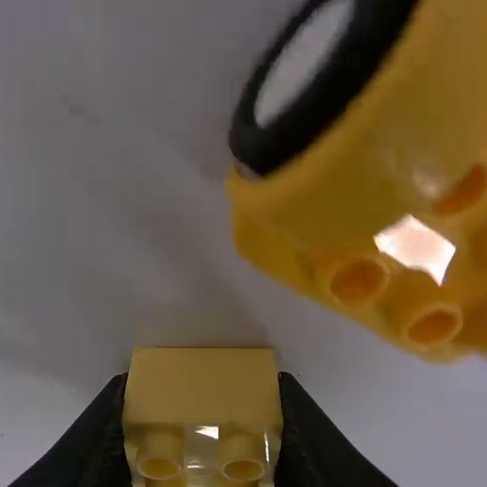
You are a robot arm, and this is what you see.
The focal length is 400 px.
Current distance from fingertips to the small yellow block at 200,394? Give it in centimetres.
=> It measures 1.6 cm.
